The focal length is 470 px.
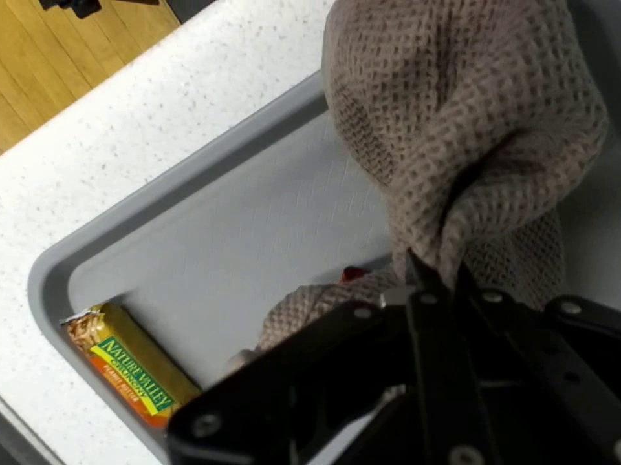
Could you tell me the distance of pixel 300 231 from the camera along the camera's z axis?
11.85 inches

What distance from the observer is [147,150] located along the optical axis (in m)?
0.305

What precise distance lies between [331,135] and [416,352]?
0.197 metres

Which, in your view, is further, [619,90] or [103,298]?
[103,298]

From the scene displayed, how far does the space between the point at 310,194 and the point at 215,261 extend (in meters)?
0.083

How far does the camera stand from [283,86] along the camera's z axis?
270 mm

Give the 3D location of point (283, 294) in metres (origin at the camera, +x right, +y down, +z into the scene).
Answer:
(-0.018, 0.042, 0.323)

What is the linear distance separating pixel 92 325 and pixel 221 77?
0.630 ft

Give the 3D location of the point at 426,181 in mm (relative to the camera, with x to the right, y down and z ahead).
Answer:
(35, -15, 138)

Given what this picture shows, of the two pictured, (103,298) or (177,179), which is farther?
(103,298)

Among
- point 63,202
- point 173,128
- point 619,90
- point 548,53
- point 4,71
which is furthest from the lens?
point 4,71

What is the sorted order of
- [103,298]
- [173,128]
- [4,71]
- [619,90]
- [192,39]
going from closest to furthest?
[619,90] < [192,39] < [173,128] < [103,298] < [4,71]

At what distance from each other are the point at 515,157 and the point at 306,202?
16.5cm

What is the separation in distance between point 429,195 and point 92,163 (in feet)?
0.828

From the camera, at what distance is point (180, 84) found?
0.283 meters

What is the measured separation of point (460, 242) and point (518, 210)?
0.069 feet

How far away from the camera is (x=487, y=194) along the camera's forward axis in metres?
0.139

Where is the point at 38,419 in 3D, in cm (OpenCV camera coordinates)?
(-23.5, 16.2, 43.2)

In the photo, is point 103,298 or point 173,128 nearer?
point 173,128

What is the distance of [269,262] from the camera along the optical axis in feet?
1.034

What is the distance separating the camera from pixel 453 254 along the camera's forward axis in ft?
0.447

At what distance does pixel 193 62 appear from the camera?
0.906ft

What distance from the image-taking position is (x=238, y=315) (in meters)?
0.338
